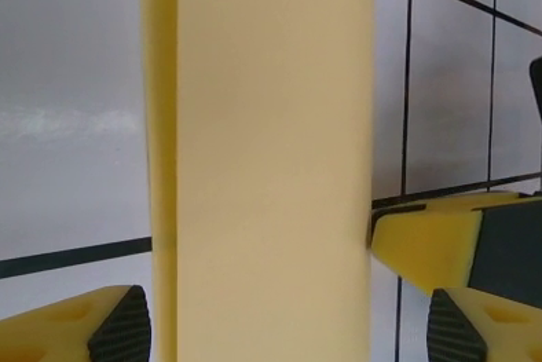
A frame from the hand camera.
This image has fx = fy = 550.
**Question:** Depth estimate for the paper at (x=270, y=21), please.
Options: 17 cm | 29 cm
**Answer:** 17 cm

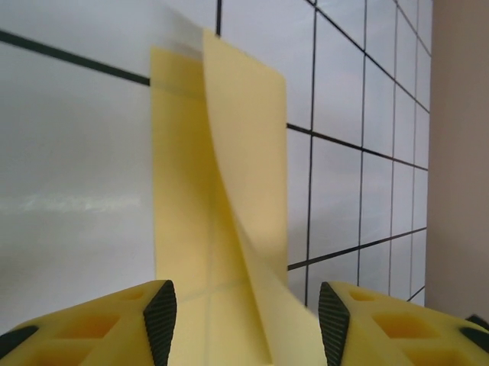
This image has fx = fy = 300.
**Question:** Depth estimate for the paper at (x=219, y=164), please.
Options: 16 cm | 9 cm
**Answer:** 16 cm

